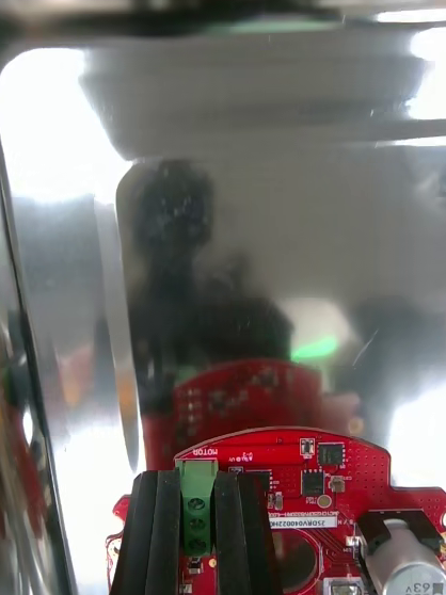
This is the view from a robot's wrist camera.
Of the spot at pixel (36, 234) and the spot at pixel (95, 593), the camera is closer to the spot at pixel (36, 234).
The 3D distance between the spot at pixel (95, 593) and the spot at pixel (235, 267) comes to 118 mm.
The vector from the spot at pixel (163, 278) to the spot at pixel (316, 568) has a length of 91 mm.
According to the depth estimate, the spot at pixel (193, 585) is 108 mm from the camera.
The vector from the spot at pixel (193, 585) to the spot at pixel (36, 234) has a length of 101 mm.
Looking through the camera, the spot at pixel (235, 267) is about 118 mm away.
